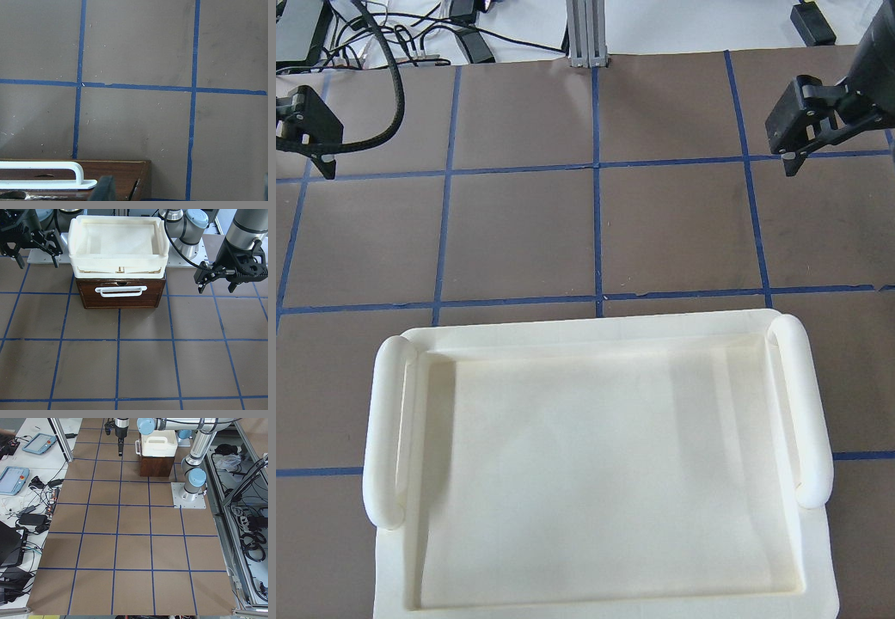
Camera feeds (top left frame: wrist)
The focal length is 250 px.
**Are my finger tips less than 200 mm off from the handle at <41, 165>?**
No

